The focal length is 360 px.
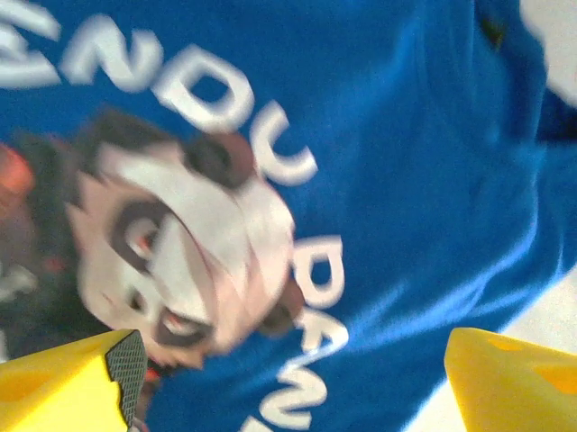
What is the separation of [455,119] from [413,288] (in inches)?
3.44

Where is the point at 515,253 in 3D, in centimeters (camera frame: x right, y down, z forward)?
(12.1, 2.0, 18.8)

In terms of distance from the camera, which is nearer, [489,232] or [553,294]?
[489,232]

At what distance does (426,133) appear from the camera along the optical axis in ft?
0.56

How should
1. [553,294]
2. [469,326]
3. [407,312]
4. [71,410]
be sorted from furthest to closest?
[553,294]
[469,326]
[407,312]
[71,410]

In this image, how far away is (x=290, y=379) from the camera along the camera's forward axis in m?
0.15

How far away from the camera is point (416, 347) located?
7.00 inches

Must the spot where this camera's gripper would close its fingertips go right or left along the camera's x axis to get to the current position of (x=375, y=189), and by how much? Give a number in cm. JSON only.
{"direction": "right", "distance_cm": 3.7}

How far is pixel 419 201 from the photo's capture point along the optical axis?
16.9cm

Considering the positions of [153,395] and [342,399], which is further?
[342,399]

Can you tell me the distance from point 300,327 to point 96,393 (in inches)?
3.49

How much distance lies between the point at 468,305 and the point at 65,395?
18.0cm

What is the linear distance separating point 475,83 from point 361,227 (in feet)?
0.33

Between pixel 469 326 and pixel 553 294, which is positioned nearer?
pixel 469 326

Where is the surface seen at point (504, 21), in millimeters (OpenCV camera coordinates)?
(119, -108, 194)

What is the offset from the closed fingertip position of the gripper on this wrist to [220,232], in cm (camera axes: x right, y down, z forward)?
(-2.7, -2.9, 3.7)

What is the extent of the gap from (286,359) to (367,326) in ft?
0.13

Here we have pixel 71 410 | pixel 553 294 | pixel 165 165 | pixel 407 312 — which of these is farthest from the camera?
pixel 553 294

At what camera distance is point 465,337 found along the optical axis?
85mm

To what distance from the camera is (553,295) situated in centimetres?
25.1

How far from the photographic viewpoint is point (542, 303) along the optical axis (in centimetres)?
24.7

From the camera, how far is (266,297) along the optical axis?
141mm

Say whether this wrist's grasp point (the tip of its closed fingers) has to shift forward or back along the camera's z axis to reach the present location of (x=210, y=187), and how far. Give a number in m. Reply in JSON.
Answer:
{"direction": "forward", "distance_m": 0.036}

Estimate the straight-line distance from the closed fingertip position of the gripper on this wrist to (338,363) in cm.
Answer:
7.8

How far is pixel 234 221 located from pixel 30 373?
0.247 ft

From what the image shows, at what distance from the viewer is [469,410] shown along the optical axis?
8.4 cm

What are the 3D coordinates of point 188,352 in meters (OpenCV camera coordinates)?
(-0.038, 0.051, 0.132)
